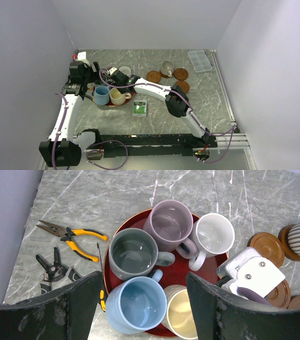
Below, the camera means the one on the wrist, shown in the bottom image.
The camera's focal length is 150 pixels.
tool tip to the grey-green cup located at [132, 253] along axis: 153 millimetres
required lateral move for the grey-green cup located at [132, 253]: left
